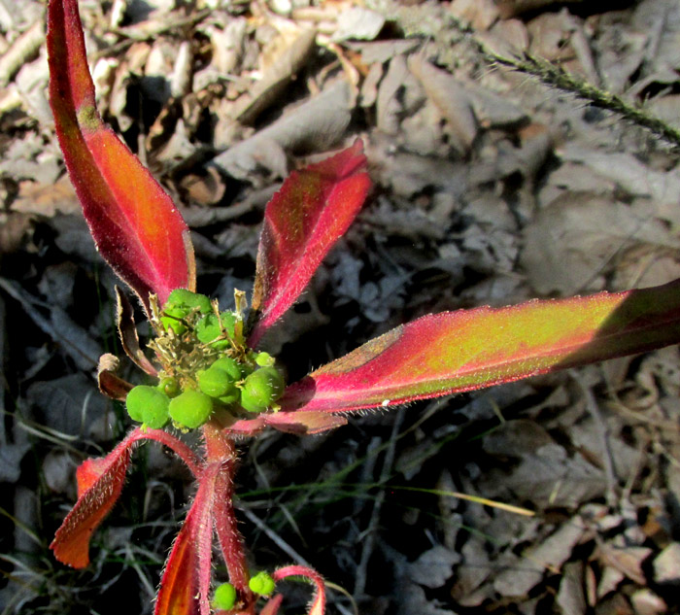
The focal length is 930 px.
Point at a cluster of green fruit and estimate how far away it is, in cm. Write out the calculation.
Position in the image: (209, 372)
Endpoints: (137, 421), (240, 341)
Size in the image = √((240 − 137)² + (421 − 341)²) = 130 px
Actual size ≈ 1.3 cm
Depth = focal length × actual size ÷ size in the image = 930 × 1.3 ÷ 130 = 9.3 cm
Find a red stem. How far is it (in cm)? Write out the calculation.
Position in the image: (228, 514)
Endpoints: (213, 425), (244, 613)
Size in the image = √((244 − 213)² + (613 − 425)²) = 191 px
Actual size ≈ 2.0 cm
Depth = focal length × actual size ÷ size in the image = 930 × 2.0 ÷ 191 = 9.7 cm
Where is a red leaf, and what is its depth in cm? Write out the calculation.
Position in the image: (305, 228)
Endpoints: (249, 343), (357, 139)
Size in the image = √((357 − 249)² + (343 − 139)²) = 231 px
Actual size ≈ 2.8 cm
Depth = focal length × actual size ÷ size in the image = 930 × 2.8 ÷ 231 = 11.3 cm
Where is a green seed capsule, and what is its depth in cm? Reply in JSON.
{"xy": [190, 409], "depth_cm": 9.1}
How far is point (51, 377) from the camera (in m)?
0.149
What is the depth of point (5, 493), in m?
0.138
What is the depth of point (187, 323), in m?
0.096
